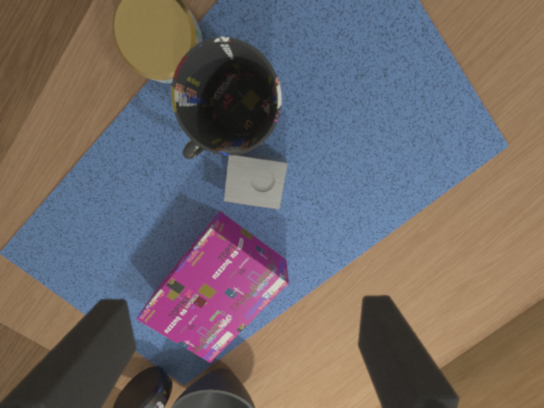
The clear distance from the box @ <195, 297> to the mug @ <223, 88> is 8.3cm.
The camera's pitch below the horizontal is 71 deg.
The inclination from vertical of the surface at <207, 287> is 90 deg.
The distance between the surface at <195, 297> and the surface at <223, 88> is 26.1cm.
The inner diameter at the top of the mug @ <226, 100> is 8.3cm.
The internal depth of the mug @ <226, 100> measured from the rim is 10.9cm.
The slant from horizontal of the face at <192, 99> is 86 deg.
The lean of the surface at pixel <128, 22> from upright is 90 deg.
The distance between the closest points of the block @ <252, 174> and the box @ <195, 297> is 2.9cm.
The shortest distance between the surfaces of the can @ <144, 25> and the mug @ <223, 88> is 2.5cm.
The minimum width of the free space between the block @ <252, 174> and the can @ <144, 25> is 9.7cm.
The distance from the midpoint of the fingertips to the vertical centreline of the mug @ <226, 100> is 8.5cm.
